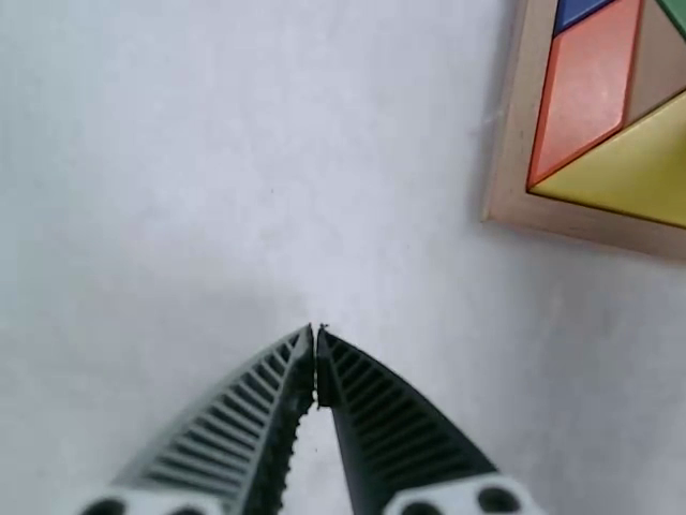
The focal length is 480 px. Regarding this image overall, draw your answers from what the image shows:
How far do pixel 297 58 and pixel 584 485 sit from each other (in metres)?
0.16

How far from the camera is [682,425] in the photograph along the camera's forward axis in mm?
149

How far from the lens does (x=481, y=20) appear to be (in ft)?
0.52

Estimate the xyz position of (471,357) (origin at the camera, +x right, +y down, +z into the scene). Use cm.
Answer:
(3.9, 2.9, 14.7)

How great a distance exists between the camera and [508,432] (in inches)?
5.76

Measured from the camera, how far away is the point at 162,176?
0.15 meters

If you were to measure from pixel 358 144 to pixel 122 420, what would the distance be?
109 millimetres

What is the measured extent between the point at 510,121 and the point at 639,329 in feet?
0.25

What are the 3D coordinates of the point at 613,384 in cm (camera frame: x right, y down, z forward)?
(8.3, 3.8, 15.0)

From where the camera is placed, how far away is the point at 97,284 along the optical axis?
146mm

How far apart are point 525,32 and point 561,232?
6.6 centimetres

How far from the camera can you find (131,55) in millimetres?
154

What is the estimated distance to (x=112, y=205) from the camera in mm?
149

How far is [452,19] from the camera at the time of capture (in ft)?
0.52

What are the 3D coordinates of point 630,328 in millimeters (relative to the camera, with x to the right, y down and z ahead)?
(90, 21, 152)

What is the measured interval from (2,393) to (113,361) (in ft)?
0.11

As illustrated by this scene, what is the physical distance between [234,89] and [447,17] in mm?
73

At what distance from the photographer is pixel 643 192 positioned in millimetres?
154
